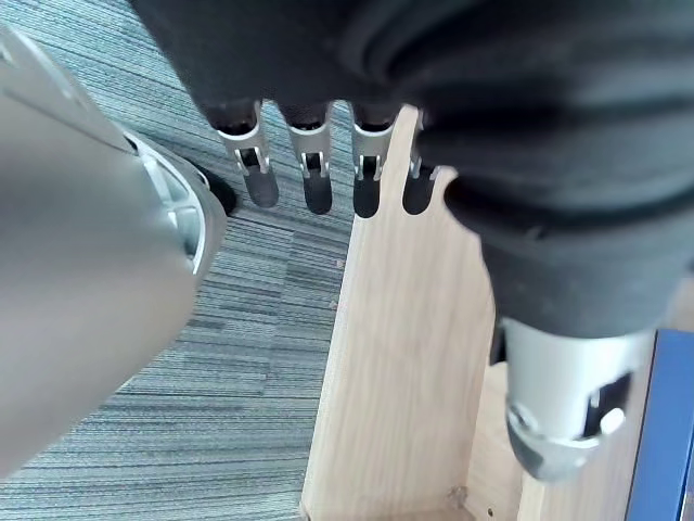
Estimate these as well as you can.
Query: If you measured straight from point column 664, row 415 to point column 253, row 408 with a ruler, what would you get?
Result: approximately 585 mm
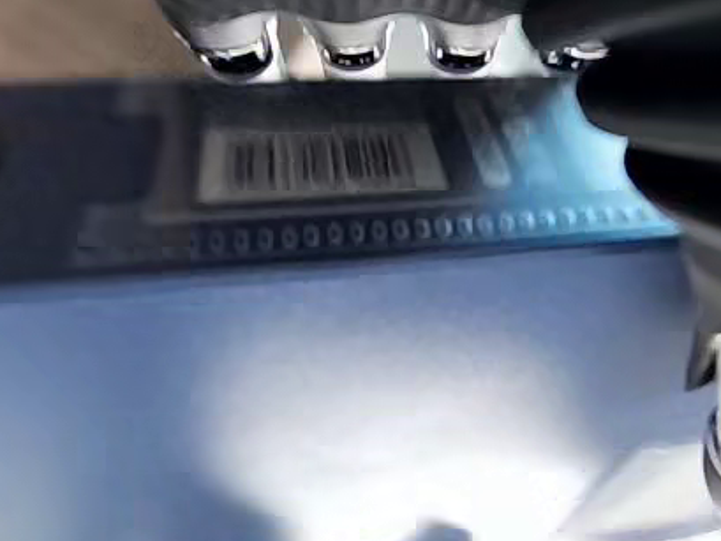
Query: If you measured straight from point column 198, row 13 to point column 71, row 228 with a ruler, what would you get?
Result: approximately 35 mm
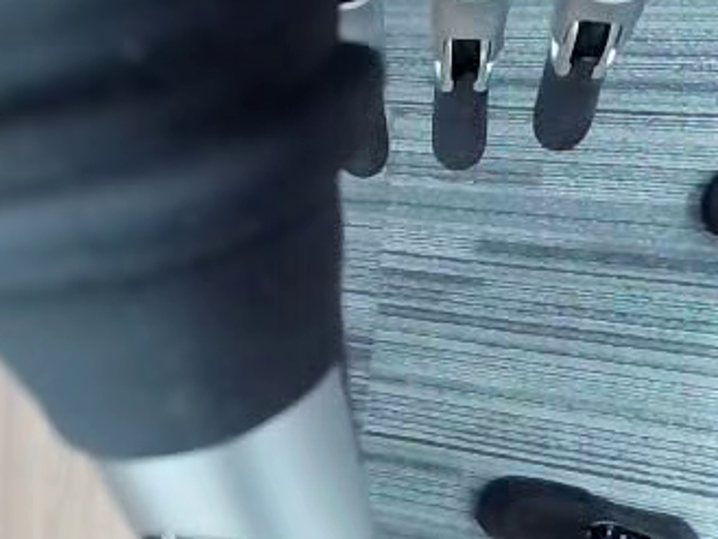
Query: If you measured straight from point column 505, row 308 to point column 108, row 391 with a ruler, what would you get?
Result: approximately 570 mm
